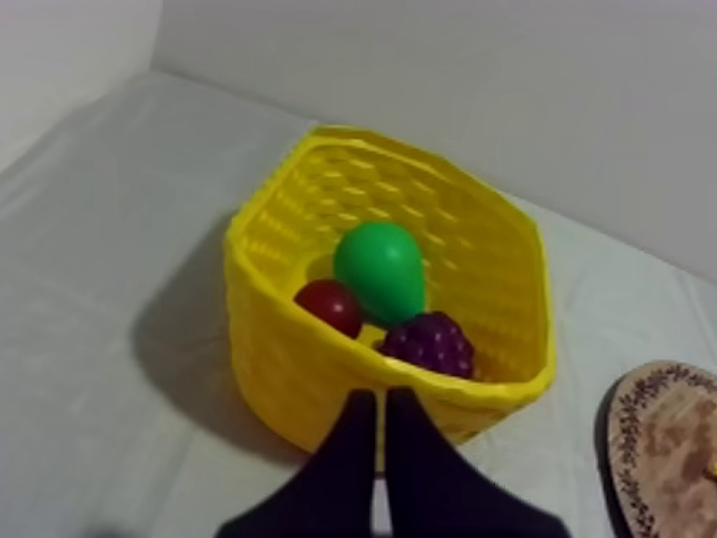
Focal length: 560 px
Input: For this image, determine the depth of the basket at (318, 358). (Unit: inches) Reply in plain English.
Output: From the look of it, the basket at (318, 358) is 9.3 inches from the camera.
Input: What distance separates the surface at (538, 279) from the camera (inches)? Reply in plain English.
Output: Along the camera's viewing axis, the surface at (538, 279) is 13.3 inches out.
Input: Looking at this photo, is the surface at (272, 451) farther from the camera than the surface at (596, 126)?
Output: No
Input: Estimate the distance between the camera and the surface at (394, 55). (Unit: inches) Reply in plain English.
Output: The camera sees the surface at (394, 55) at a depth of 23.2 inches.
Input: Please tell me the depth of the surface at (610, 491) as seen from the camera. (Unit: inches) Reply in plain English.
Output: The range from the camera to the surface at (610, 491) is 13.2 inches.
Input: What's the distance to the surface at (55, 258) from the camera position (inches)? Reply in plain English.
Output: In camera coordinates, the surface at (55, 258) has a depth of 14.4 inches.
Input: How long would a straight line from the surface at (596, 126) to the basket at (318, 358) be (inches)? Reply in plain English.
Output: From the surface at (596, 126) to the basket at (318, 358) it is 19.8 inches.
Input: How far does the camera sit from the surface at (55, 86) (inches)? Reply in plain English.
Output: From the viewpoint of this photo, the surface at (55, 86) is 18.1 inches away.
